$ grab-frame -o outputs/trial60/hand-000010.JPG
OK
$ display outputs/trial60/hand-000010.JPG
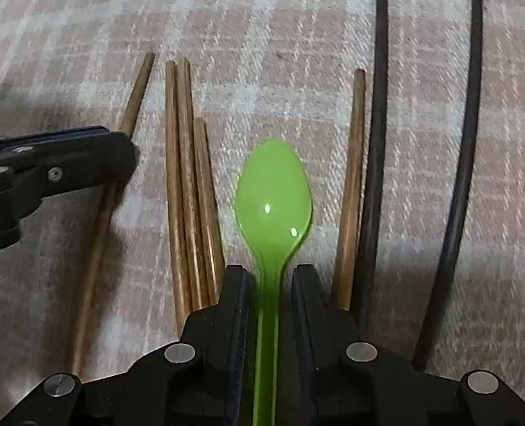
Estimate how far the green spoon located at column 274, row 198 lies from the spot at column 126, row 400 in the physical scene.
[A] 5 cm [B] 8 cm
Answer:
B
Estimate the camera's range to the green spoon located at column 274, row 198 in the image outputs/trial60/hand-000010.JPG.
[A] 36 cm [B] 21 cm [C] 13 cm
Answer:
C
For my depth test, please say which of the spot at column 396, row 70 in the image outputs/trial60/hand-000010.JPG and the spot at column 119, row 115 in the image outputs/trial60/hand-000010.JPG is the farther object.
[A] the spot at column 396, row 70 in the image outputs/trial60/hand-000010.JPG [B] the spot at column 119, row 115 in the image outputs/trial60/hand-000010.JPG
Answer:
B
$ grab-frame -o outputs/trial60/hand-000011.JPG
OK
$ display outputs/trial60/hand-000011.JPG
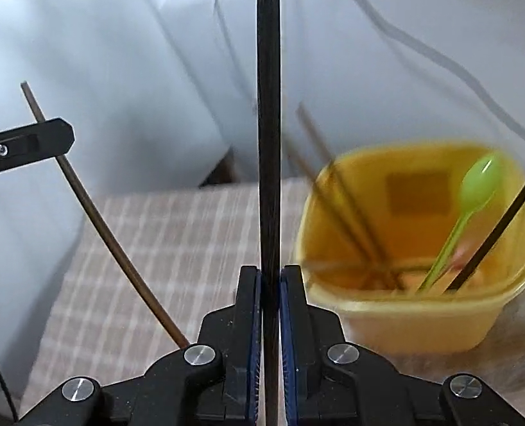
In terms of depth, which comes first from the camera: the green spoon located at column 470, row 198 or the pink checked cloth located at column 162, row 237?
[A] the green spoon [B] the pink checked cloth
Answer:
A
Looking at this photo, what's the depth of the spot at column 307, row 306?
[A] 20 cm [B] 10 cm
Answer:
B
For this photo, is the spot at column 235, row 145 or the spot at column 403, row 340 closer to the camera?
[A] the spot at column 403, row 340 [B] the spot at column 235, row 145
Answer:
A
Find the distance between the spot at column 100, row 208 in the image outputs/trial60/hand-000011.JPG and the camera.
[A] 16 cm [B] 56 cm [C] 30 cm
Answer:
B
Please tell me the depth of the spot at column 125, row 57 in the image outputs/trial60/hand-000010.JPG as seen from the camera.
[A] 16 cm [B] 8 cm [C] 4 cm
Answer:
A
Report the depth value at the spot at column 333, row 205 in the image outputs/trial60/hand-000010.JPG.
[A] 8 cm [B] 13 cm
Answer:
B
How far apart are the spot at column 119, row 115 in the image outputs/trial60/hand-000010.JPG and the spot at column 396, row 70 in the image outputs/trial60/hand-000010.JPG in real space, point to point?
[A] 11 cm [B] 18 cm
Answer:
A
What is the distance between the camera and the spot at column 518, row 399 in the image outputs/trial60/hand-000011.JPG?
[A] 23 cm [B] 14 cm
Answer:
A
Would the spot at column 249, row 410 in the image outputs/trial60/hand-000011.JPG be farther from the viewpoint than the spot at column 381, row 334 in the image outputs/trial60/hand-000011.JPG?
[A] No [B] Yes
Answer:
A
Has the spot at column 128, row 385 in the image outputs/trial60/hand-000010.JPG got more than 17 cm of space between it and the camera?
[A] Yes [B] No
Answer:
B
